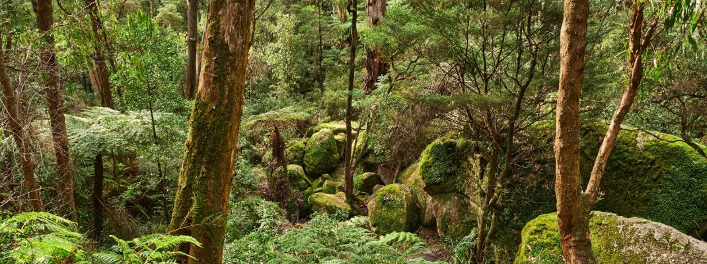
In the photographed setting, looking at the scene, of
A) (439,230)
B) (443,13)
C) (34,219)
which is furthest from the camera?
(439,230)

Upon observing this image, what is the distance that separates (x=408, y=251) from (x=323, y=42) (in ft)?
52.7

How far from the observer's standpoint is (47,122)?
6.95 metres

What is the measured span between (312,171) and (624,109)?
9.35 metres

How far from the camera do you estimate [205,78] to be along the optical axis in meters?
3.16

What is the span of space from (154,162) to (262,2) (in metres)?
13.1

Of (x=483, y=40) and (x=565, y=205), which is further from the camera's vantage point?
(x=483, y=40)

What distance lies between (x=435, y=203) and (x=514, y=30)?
3.58 meters

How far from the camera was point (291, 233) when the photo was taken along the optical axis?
5.22 m

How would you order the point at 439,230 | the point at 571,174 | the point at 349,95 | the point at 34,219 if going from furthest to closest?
1. the point at 349,95
2. the point at 439,230
3. the point at 571,174
4. the point at 34,219

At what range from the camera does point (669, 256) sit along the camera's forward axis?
3.98 metres

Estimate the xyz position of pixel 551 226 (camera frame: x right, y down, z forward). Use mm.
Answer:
(2459, 1178, 4895)

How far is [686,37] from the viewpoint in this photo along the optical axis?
12.8 feet

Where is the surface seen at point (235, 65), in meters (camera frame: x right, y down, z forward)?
(-0.96, -0.54, 3.20)

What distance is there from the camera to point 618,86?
7512 mm

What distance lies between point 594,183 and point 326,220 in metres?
3.22

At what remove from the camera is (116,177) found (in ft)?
31.1

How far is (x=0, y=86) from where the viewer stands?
14.5 feet

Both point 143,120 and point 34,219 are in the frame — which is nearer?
point 34,219

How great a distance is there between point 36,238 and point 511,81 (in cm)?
654

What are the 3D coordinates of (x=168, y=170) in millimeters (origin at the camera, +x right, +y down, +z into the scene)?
(-3790, 790, 8055)

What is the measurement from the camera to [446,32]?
594 cm

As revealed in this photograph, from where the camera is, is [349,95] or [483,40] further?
[349,95]
